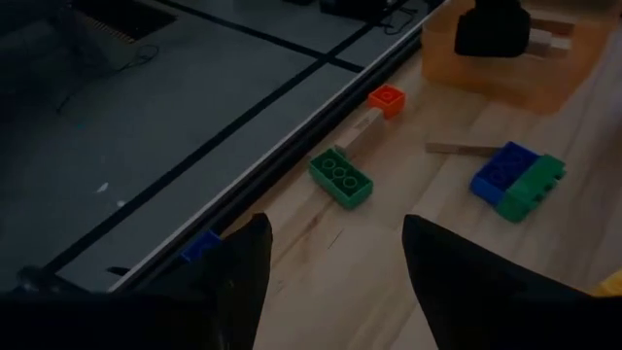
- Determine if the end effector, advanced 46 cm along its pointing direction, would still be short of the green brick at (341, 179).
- No
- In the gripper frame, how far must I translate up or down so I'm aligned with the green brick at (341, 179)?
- 5.1 cm down
